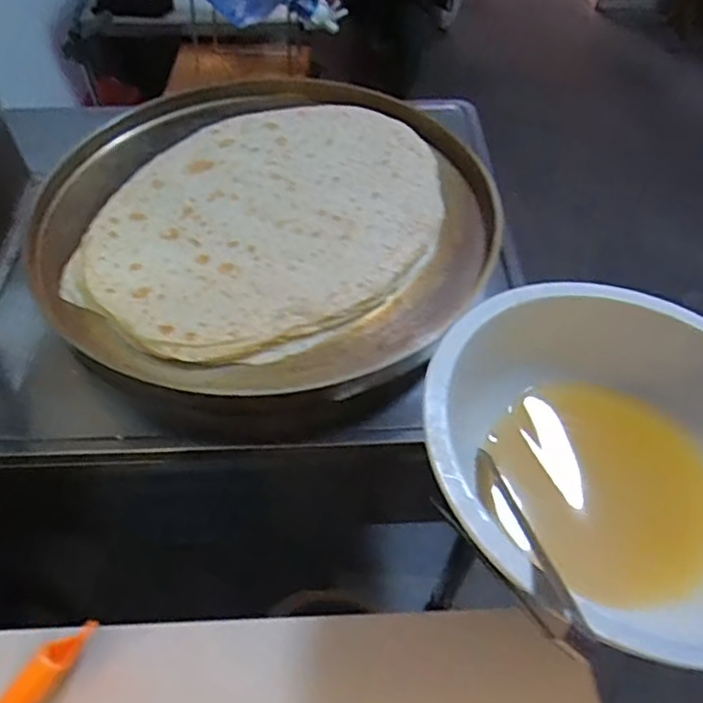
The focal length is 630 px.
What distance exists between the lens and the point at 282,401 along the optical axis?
645 millimetres

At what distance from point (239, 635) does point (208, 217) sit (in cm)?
50.7

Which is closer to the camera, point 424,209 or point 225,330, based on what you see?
point 225,330

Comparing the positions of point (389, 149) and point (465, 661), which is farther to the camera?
point (389, 149)

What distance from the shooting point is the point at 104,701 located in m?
0.42

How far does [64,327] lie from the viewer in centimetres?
69.0

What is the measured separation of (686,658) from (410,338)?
46.2cm

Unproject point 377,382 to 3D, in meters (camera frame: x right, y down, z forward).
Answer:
(0.028, 0.033, 0.671)

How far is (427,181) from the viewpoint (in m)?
0.86

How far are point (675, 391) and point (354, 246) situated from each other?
40.8 cm

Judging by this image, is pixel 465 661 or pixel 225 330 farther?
pixel 225 330

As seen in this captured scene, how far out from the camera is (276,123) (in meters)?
0.91

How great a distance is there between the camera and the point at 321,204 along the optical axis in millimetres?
809

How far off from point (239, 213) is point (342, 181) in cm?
14.5

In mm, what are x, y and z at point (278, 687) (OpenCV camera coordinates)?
(-51, 236, 445)

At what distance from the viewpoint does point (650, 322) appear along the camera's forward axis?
471mm

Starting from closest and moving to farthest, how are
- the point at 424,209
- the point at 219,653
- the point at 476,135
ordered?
the point at 219,653
the point at 424,209
the point at 476,135

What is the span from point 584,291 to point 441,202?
0.41m

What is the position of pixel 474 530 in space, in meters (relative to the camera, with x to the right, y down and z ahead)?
(0.065, 0.095, 0.336)

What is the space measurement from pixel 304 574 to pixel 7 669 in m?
0.57

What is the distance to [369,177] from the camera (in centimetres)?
84.9

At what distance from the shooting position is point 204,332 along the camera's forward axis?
68.1 cm

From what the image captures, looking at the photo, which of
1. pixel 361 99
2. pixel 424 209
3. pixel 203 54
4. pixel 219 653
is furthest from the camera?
pixel 203 54
